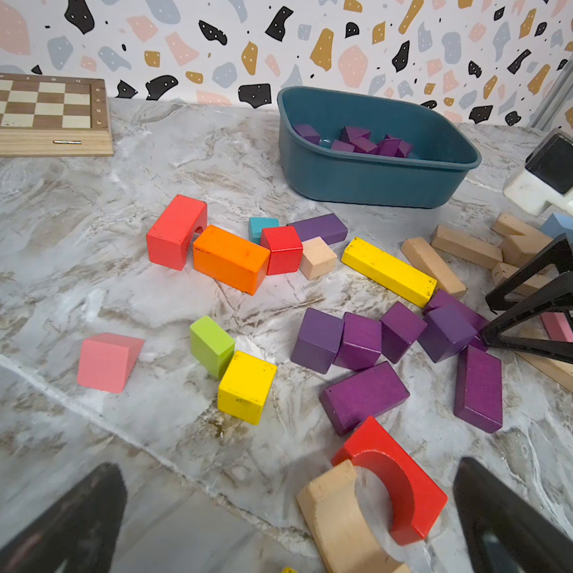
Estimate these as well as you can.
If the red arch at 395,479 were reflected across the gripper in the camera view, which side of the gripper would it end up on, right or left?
Left
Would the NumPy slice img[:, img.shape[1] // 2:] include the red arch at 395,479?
Yes
